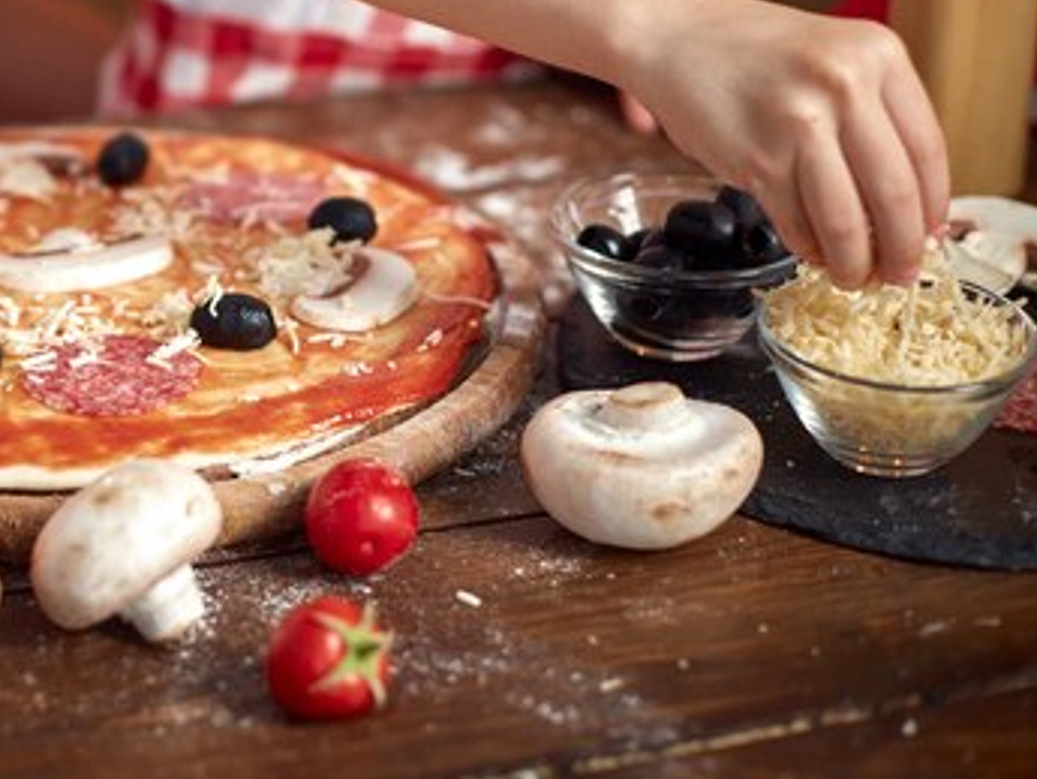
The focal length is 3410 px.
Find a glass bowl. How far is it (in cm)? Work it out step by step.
Location: (897, 407)
Opposite edges: (798, 416), (1029, 371)
Span in the image = sqrt((1029 - 798)**2 + (416 - 371)**2) = 235 px
Actual span ~ 8.0 cm
Depth = focal length * actual span / span in the image = 3410 * 8.0 / 235 = 116.1 cm
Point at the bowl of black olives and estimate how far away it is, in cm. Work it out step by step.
Location: (668, 260)
Opposite edges: (551, 218), (764, 290)
Span in the image = sqrt((764 - 551)**2 + (290 - 218)**2) = 225 px
Actual span ~ 8.3 cm
Depth = focal length * actual span / span in the image = 3410 * 8.3 / 225 = 125.8 cm
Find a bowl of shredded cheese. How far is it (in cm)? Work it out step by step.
Location: (897, 365)
Opposite edges: (770, 359), (1029, 371)
Span in the image = sqrt((1029 - 770)**2 + (371 - 359)**2) = 259 px
Actual span ~ 8.8 cm
Depth = focal length * actual span / span in the image = 3410 * 8.8 / 259 = 115.9 cm
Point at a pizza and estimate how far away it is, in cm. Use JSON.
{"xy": [82, 302], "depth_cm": 130.4}
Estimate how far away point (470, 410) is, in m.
1.209
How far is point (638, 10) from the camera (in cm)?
116.4
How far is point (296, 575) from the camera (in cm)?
114.0
